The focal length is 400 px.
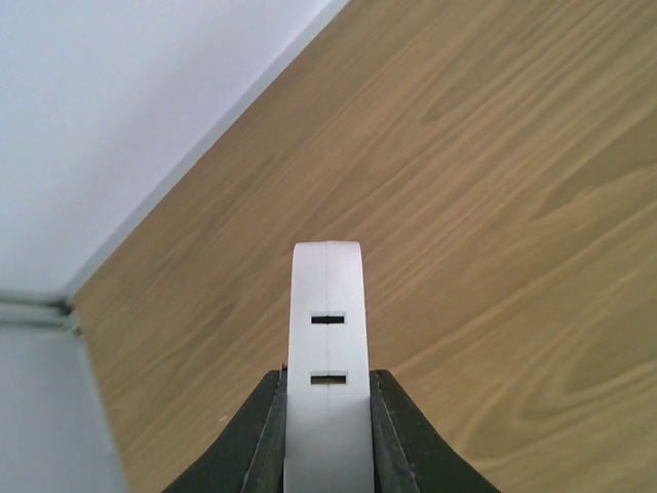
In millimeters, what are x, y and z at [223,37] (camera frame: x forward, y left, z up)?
(305, 79, 163)

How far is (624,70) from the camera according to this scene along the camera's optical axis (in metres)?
0.209

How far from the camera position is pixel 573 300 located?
19.8 centimetres

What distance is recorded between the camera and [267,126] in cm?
31.7

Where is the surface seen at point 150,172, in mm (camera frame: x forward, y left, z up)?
(362, 160, 71)

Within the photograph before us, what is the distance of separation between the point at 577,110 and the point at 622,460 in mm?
173

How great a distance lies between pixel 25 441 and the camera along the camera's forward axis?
0.322m

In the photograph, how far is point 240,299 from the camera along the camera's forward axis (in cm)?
29.2

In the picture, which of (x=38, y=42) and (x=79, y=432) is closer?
(x=38, y=42)

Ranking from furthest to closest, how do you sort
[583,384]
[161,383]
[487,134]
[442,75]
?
[161,383]
[442,75]
[487,134]
[583,384]

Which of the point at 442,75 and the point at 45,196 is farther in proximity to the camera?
the point at 45,196

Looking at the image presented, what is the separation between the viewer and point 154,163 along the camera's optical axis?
0.359 m

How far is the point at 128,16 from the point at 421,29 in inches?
7.64

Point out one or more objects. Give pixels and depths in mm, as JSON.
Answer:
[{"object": "white slotted plug", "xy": [326, 309], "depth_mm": 86}]

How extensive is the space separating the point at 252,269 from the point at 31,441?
0.237 metres

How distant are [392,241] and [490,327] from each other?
2.92 inches

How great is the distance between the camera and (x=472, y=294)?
220 mm

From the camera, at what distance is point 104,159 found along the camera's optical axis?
1.079ft
